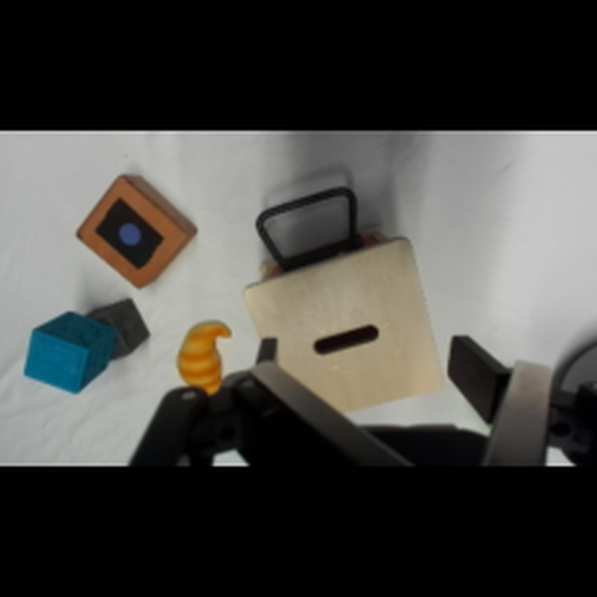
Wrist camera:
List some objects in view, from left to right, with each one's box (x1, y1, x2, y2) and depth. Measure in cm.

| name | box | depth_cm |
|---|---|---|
| blue cube | [24, 312, 117, 394] | 32.8 |
| orange wooden block | [77, 176, 197, 288] | 34.8 |
| dark gray cube | [88, 298, 149, 360] | 39.1 |
| orange striped toy | [179, 322, 232, 394] | 41.1 |
| wooden box | [245, 240, 442, 413] | 33.5 |

